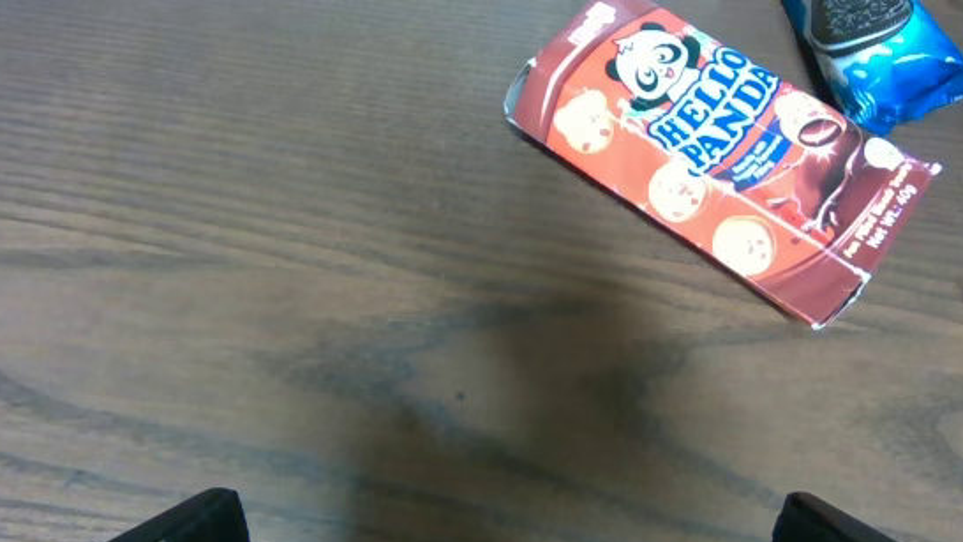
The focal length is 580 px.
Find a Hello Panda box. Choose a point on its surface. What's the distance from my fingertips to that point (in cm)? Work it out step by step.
Where the fingertips would meet: at (500, 522), depth ≈ 9.5 cm
Hello Panda box: at (731, 156), depth ≈ 19.9 cm
Forward = object depth - fingertip depth = 19.9 - 9.5 = 10.4 cm
Right of the fingertips ≈ 7.9 cm
Down from the fingertips ≈ -9.1 cm
Straight-line distance = √(forward² + right² + down²) = √(10.4² + 7.9² + (-9.1)²) = 15.9 cm
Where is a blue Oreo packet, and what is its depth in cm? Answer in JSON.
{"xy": [898, 71], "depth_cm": 22.4}
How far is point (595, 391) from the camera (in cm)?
20.6
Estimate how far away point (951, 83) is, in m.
0.222
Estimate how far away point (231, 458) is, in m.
0.192
